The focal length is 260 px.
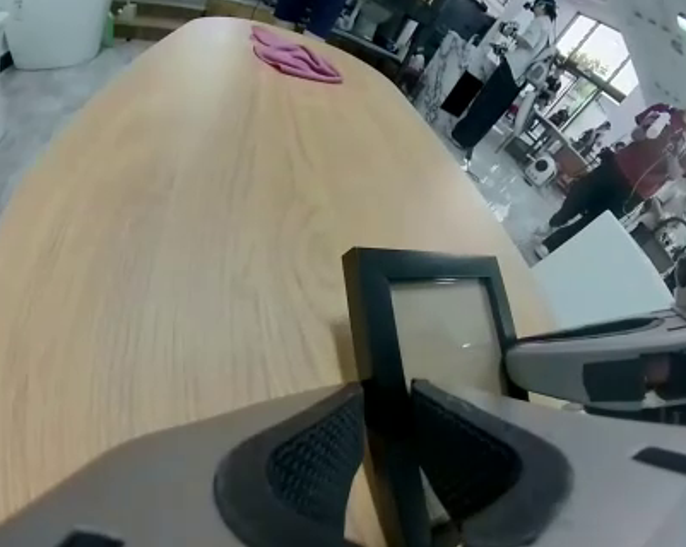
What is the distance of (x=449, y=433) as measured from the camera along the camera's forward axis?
8.0cm

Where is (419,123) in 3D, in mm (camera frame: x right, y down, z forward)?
(141, -288, 434)

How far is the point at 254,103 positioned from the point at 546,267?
3.121 feet

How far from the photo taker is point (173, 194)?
0.493 ft

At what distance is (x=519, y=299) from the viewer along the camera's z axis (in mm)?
234

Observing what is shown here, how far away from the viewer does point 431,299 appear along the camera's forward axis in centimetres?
12.7

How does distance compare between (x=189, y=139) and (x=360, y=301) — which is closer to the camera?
(x=360, y=301)

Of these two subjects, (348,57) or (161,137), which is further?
(348,57)

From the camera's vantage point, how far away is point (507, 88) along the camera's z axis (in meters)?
1.512

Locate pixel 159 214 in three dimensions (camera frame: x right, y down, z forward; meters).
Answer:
(-0.110, -0.033, 0.139)

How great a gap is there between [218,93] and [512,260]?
0.392 metres

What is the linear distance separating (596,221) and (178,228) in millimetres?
986

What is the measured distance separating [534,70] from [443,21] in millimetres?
1091

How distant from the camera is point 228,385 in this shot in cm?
10.9

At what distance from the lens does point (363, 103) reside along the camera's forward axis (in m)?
0.377

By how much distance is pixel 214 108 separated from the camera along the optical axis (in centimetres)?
21.6

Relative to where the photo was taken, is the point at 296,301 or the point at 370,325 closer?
the point at 370,325
